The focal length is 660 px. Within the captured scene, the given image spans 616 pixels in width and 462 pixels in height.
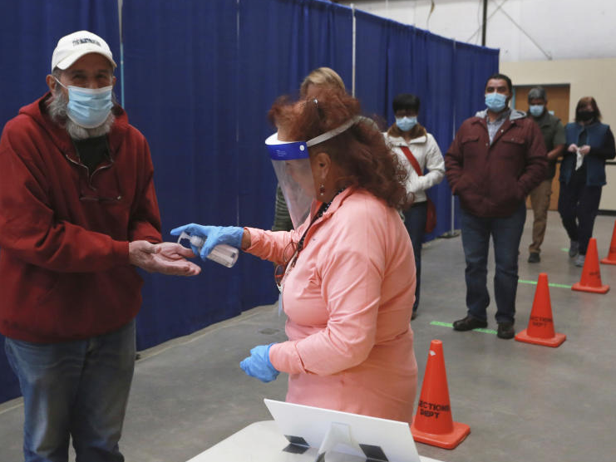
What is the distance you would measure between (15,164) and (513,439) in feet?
8.40

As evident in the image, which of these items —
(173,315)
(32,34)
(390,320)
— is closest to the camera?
(390,320)

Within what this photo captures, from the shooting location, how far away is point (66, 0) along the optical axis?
358 centimetres

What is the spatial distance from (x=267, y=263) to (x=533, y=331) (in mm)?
2117

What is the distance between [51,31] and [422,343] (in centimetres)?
304

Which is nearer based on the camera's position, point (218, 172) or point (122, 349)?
point (122, 349)

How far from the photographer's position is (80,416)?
6.61 feet

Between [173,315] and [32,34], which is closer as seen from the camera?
[32,34]

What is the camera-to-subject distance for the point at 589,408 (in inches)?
140

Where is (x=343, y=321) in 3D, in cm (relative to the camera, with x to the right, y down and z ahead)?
(8, 20, 145)

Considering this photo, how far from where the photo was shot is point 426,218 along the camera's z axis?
483 centimetres

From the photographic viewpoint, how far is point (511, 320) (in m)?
4.73

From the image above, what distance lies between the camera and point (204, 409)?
11.4 feet

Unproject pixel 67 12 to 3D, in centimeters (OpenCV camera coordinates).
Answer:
(-132, -120, 359)

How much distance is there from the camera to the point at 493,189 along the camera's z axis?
4435mm

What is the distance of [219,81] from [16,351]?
3213 mm

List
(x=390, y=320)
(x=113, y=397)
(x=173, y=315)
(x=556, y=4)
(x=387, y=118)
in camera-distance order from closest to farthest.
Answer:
1. (x=390, y=320)
2. (x=113, y=397)
3. (x=173, y=315)
4. (x=387, y=118)
5. (x=556, y=4)

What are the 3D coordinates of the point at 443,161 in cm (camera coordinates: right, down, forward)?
(101, -52, 488)

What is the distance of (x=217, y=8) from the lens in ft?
15.3

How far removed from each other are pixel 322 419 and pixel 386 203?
1.70 ft

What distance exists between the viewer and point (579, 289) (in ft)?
19.8

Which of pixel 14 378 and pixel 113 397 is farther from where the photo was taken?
pixel 14 378

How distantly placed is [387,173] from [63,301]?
99 cm
